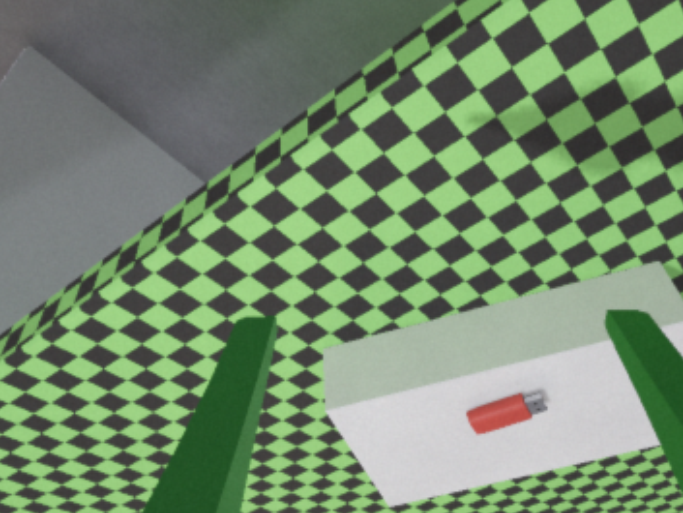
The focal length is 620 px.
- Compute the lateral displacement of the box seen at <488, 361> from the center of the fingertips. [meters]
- Right: 0.042 meters
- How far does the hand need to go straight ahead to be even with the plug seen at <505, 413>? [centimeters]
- About 14.0 centimeters
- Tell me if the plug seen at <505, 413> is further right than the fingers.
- Yes
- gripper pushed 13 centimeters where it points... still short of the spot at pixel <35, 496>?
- Yes
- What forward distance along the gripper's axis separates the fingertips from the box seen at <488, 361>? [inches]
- About 5.8 inches
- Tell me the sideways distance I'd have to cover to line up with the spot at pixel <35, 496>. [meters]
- Left: 0.243 meters
